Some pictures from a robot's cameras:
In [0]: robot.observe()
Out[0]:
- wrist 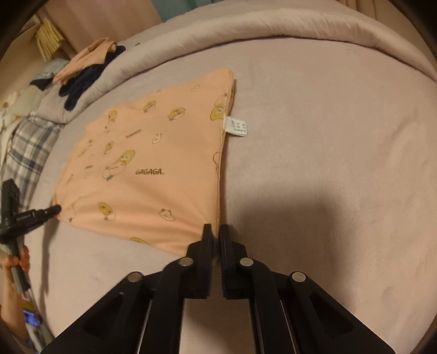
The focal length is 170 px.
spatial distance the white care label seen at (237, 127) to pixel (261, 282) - 118mm
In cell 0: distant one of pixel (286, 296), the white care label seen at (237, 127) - the white care label seen at (237, 127)
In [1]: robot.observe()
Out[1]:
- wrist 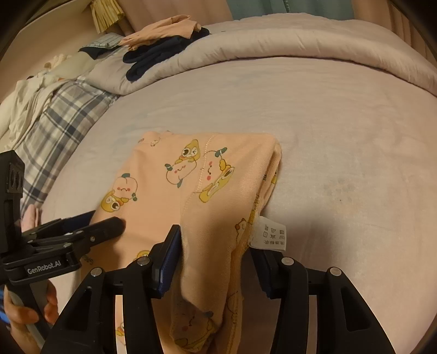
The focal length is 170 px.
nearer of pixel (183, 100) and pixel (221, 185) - pixel (221, 185)
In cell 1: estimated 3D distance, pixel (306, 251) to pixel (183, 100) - 320mm
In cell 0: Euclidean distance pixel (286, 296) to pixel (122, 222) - 147mm
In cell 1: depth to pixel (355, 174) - 113mm
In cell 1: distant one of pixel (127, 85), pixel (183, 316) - pixel (127, 85)
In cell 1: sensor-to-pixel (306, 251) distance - 100mm
